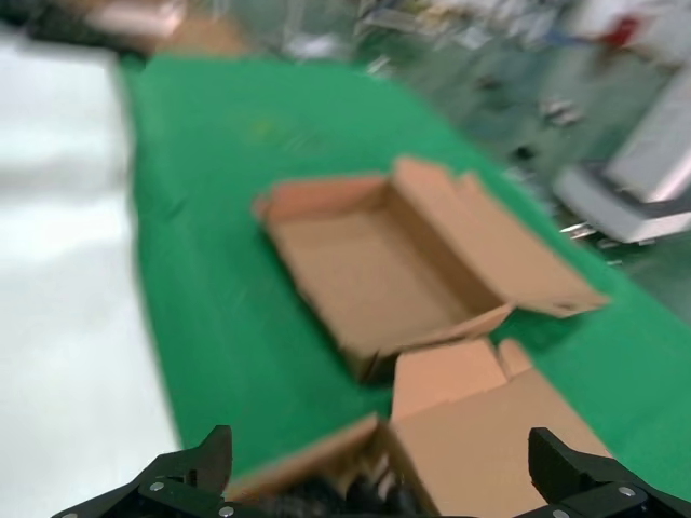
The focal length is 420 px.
What's the depth to the surface at (341, 376)?
Around 39.7 centimeters.
the depth at the surface at (330, 299)?
I'd say 46.4 centimeters.
What depth does the camera see the surface at (181, 317) at?
The depth is 40.3 centimeters.
which is deeper the surface at (491, 145) or the surface at (612, 291)
The surface at (491, 145) is farther.
